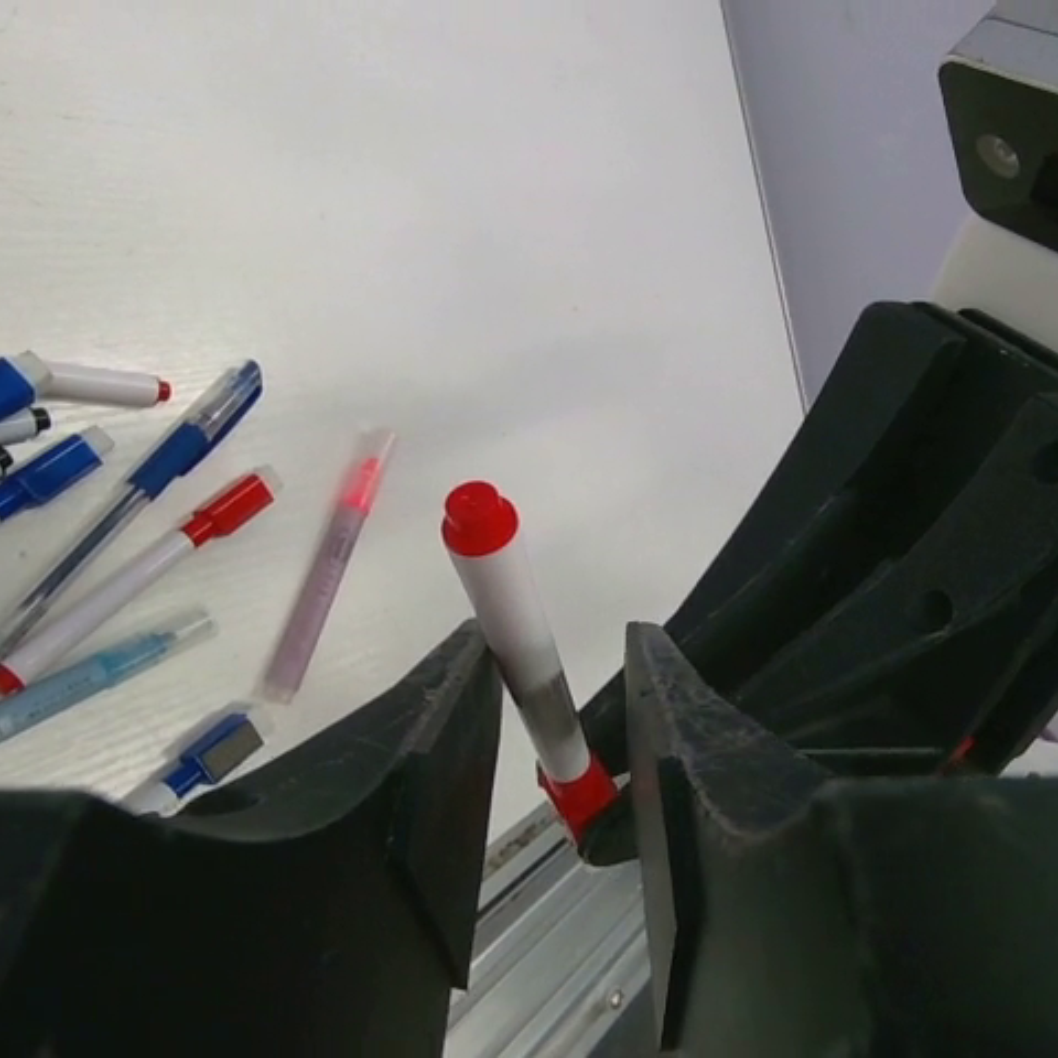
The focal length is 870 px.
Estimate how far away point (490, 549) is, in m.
0.11
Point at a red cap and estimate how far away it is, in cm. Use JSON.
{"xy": [481, 519], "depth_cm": 10.7}
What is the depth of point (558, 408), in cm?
46.6
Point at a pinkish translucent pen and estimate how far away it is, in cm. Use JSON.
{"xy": [362, 474], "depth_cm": 35.5}
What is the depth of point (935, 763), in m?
0.18
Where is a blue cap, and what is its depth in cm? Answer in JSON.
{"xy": [73, 457], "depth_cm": 25.8}
